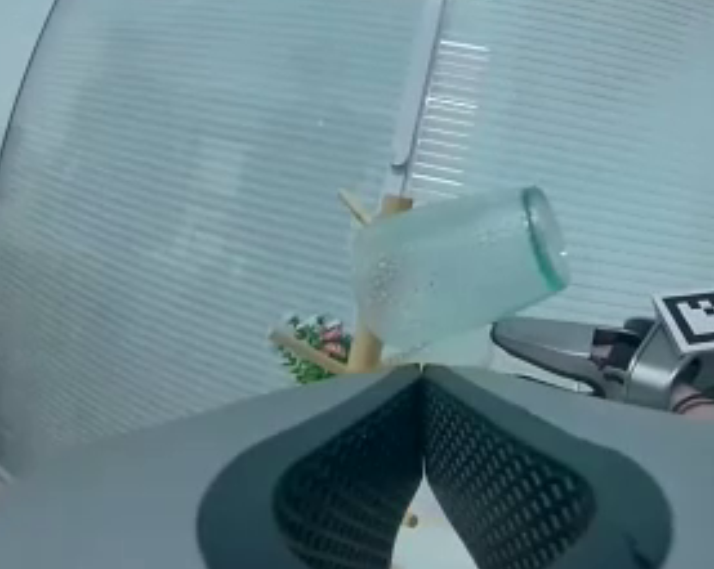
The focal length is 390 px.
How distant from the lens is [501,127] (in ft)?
1.958

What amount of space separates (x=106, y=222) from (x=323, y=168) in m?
0.508

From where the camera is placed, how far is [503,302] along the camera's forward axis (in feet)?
0.580

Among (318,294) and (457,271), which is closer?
(457,271)

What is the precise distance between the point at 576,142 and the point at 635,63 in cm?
20.9

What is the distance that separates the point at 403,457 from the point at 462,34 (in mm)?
711

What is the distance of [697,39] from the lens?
47.1 cm

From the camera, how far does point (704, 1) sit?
0.447m

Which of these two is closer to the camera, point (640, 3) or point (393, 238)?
point (393, 238)

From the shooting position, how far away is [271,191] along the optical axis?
0.699 metres

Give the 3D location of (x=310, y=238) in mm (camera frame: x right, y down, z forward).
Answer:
(-82, -79, 691)

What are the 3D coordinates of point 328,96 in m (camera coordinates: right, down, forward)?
(-0.061, -0.335, 0.654)

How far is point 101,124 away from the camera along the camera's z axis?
0.788m

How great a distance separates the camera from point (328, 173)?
0.670m

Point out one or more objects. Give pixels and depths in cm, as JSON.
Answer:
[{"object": "cup", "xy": [457, 263], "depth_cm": 17.8}]

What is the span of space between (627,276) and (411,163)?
0.428m

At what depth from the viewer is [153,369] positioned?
806mm

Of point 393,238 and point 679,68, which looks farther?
point 679,68
